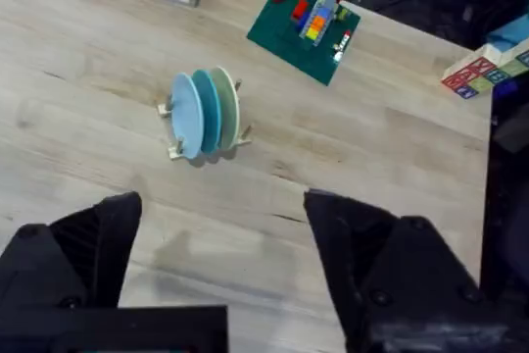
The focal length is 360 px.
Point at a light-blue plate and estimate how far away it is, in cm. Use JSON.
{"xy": [187, 114], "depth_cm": 46.2}
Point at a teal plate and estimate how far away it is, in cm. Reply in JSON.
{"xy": [209, 108], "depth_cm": 45.1}
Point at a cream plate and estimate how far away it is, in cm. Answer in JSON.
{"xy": [228, 103], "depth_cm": 45.3}
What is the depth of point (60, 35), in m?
0.535
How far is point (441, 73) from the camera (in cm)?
66.5
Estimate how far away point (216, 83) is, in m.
0.470
